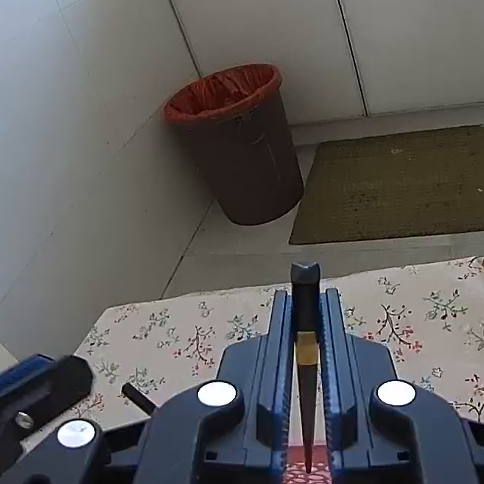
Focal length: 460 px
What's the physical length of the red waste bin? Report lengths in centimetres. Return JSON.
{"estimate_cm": 36.7}
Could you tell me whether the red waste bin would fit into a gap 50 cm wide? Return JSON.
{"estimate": true}
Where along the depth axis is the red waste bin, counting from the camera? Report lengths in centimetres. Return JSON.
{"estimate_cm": 85.2}
